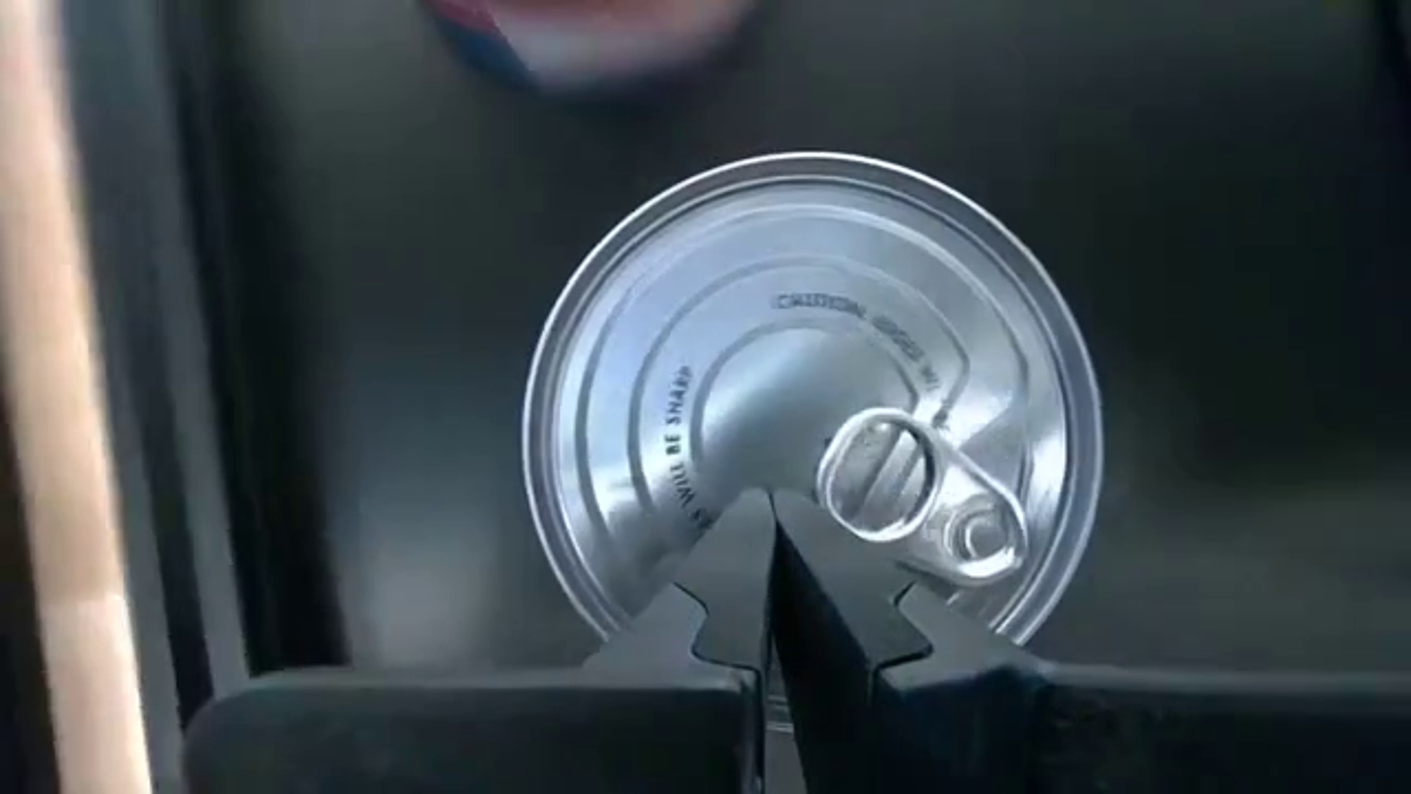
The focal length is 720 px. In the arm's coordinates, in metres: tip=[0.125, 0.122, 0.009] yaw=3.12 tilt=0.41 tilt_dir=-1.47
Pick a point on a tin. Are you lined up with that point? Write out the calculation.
Tin: pixel (814, 398)
Spot straight below the gripper: (771, 513)
Error right in the picture ≈ 0.007 m
Error up in the picture ≈ 0.020 m
Picture right, in the arm's axes = (cos(yaw), sin(yaw)) = (cos(3.12), sin(3.12)) = (-1.000, 0.022)
Picture up, in the arm's axes = (-sin(yaw), cos(yaw)) = (-0.022, -1.000)
Move = error right × picture right + error up × picture up = 0.007 × (-1.000, 0.022) + 0.020 × (-0.022, -1.000) = (-0.007, -0.020) m
Target = tip + move = (0.125, 0.122) + (-0.007, -0.020) = (0.118, 0.102) m
Length of the move = √((-0.007)² + (-0.020)²) = 0.021 m
Lined up (within 0.02 m)? 0.021 ≥ 0.02, so no
